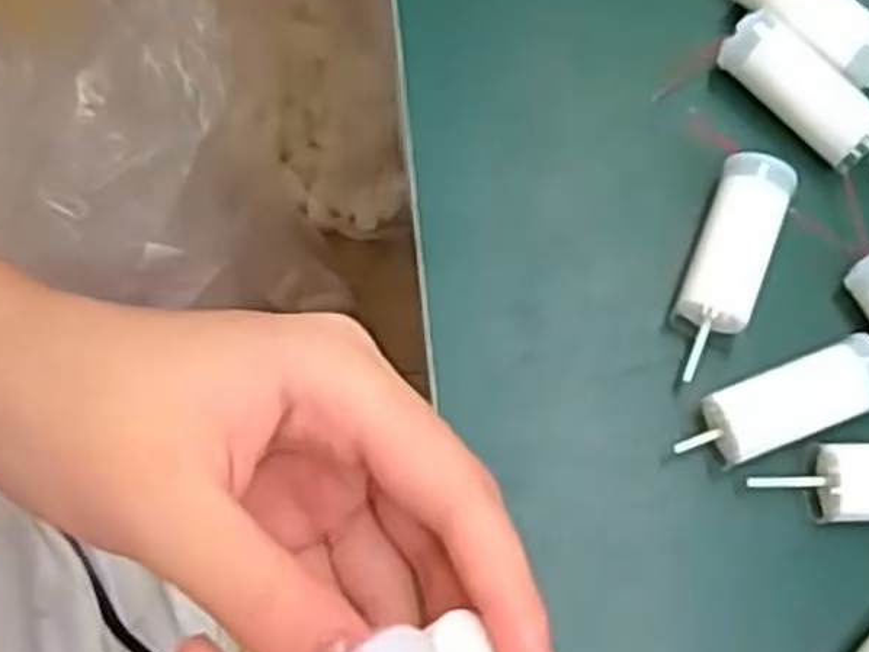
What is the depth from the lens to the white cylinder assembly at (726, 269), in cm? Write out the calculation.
Opposite edges: (764, 153), (683, 386)
Physical span across the line of sight ≈ 6.8 cm
Apparent span = sqrt((764 - 683)^2 + (386 - 153)^2) = 247 px
Focal length ≈ 1120 px
Distance = focal length * physical span / apparent span = 1120 * 6.8 / 247 = 30.8 cm
